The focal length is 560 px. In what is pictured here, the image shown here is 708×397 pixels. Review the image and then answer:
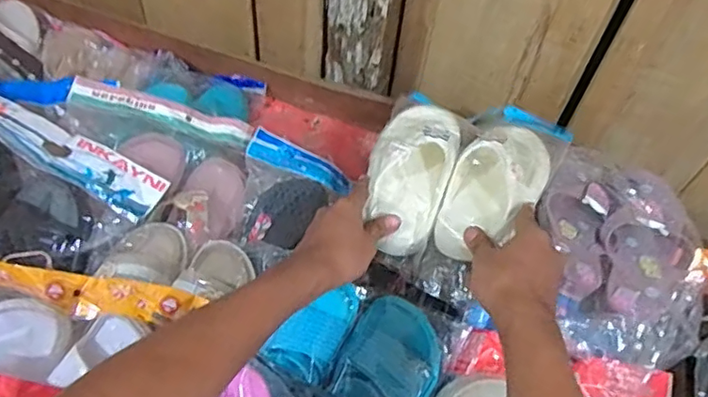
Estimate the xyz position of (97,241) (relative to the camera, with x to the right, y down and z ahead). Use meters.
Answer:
(-0.276, 0.047, 0.593)

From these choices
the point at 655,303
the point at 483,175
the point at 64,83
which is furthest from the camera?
the point at 64,83

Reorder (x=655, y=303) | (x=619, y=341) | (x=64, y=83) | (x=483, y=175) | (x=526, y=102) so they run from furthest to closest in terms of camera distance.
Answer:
1. (x=526, y=102)
2. (x=64, y=83)
3. (x=483, y=175)
4. (x=655, y=303)
5. (x=619, y=341)

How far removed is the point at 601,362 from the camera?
1.826 ft

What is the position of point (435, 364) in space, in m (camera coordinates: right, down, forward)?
(0.080, 0.165, 0.546)

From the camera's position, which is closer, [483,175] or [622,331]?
[622,331]

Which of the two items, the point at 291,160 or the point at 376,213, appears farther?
the point at 291,160

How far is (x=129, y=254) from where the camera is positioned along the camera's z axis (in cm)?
60.1

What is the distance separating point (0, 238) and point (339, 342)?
359 millimetres

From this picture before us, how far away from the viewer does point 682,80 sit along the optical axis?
2.419ft

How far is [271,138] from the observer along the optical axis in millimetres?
706

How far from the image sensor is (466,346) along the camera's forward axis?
1.844 ft

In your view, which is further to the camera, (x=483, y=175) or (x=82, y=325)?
(x=483, y=175)

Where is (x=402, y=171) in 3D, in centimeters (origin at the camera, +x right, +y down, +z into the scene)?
(5.3, -2.8, 62.9)

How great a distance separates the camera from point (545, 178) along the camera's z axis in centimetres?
63.6

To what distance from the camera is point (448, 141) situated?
2.089 ft

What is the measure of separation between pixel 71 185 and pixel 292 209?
0.802 feet

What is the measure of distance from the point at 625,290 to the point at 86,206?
0.580 meters

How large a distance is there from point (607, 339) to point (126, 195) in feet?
1.669

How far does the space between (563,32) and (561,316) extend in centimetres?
37.1

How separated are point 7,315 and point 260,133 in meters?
0.340

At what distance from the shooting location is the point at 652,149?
32.69 inches

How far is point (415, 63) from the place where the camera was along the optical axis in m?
0.846
